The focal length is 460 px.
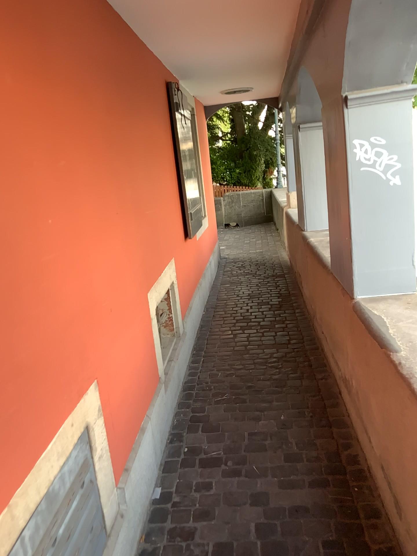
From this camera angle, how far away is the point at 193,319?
4.32 m

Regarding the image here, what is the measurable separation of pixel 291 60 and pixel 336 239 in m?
2.21

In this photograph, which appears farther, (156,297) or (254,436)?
(156,297)

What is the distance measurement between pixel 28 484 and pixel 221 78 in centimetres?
404

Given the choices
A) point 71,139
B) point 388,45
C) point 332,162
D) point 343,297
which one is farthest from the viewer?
point 343,297

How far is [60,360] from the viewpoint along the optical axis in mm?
1336

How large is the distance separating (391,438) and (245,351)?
1904mm

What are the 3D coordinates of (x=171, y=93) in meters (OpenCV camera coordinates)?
(-0.30, -1.46, 3.69)

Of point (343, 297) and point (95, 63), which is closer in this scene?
point (95, 63)

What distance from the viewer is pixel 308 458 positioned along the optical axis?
2227 millimetres

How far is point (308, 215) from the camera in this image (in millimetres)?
4305

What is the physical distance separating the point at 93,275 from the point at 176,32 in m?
1.84

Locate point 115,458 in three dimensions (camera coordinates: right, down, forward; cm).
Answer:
(-35, 68, 173)

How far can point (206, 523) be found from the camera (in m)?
1.90

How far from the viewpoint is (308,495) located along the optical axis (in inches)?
78.3

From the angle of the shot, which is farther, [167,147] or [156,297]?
[167,147]

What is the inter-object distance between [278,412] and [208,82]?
3325 mm

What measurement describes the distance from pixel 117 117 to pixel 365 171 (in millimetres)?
1173

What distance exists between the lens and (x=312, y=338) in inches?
142

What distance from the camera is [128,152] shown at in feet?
7.70

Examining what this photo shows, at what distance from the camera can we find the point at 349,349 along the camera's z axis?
231 cm

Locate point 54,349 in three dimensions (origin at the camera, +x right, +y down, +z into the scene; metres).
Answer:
(-0.43, 0.21, 1.30)

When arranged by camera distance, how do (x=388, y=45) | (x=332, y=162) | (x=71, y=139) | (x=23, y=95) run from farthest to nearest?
(x=332, y=162) > (x=388, y=45) > (x=71, y=139) > (x=23, y=95)
